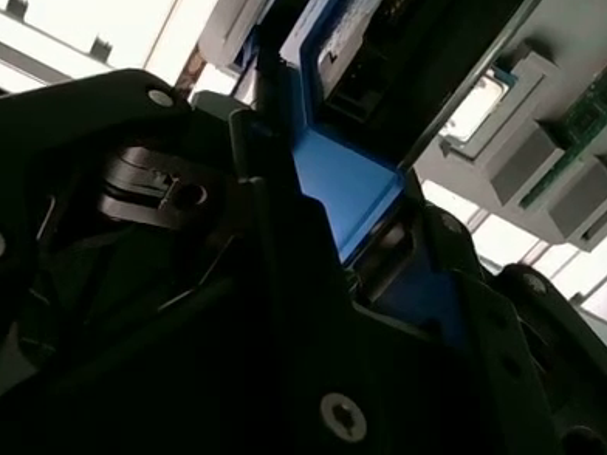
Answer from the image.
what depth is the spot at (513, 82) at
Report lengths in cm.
Roughly 25.4 cm.
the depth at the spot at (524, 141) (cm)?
Roughly 27.4 cm.
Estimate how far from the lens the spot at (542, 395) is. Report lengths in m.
Roughly 0.088 m.
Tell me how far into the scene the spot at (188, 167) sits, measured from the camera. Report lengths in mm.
Roughly 106 mm.
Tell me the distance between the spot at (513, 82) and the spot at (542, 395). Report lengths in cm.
Roughly 19.3 cm.
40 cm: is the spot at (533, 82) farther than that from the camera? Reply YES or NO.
NO.
